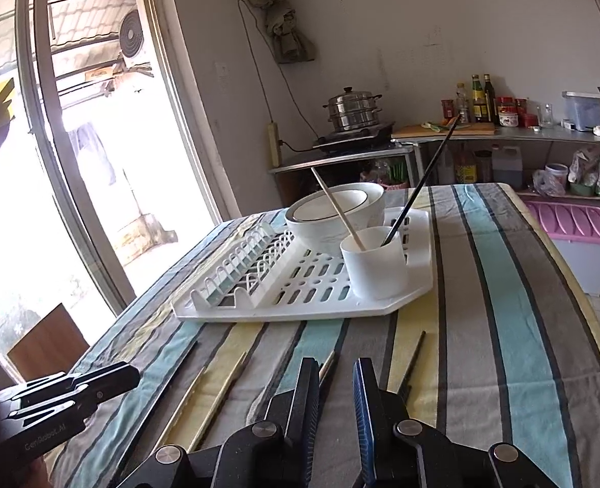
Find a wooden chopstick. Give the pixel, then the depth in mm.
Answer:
[224, 391], 283 mm

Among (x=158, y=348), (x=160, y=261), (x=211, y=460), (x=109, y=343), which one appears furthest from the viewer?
(x=160, y=261)

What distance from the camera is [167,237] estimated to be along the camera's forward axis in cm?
342.7

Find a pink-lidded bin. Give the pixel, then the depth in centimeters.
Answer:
[585,238], 85.8 centimeters

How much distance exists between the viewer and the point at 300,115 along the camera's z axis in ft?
5.732

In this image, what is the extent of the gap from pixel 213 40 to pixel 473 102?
1278 mm

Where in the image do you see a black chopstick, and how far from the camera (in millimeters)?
(412, 360), 248 millimeters

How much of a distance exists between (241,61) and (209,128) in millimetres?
429

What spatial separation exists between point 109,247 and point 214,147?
2.030 feet

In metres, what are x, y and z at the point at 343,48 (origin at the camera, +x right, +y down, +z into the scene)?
(0.210, -1.123, 1.518)

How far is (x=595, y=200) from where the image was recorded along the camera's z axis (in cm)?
99.1

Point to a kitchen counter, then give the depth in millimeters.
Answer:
(514, 134), 968 millimeters

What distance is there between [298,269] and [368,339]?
192 mm

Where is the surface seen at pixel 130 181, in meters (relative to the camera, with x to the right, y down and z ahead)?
(-1.973, -0.778, 3.218)

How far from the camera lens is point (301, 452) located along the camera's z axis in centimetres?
6.5

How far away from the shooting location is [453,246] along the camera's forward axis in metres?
0.399

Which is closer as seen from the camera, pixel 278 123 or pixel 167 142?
pixel 167 142

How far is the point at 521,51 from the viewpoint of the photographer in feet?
3.368

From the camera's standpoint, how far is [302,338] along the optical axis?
32.4 cm

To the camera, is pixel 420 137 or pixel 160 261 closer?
pixel 420 137

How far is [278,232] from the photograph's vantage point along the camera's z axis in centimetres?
62.5
